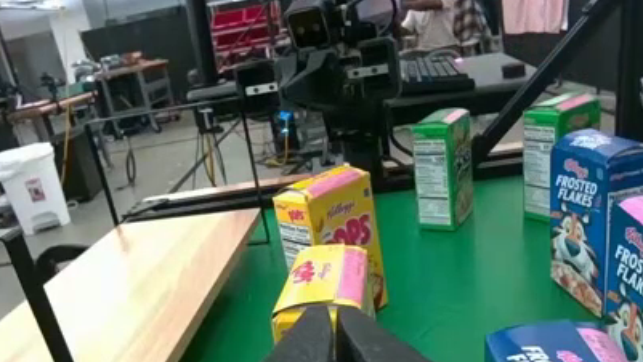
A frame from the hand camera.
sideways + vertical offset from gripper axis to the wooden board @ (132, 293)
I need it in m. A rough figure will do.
0.15 m left, then 0.15 m down

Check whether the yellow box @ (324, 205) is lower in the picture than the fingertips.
No

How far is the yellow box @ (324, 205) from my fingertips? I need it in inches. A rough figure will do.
~11 in

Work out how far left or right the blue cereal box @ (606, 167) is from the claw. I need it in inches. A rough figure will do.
8 in right

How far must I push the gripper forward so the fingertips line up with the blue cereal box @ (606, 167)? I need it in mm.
~245 mm

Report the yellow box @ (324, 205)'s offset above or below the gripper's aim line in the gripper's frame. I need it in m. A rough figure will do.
0.06 m down

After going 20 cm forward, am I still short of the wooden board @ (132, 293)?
Yes

